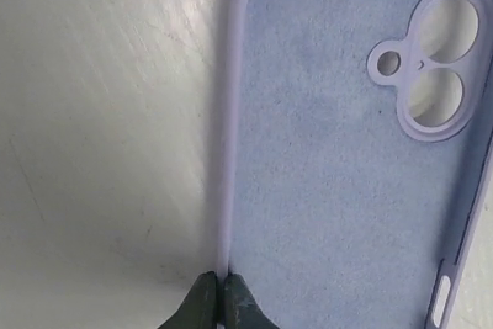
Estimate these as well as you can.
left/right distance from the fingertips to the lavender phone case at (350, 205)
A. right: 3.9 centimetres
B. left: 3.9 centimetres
A. right: 3.9 centimetres
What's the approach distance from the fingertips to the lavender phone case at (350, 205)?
1.7 centimetres
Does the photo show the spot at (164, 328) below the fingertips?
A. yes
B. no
A. yes
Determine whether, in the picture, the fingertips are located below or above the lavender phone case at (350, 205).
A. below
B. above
A. below
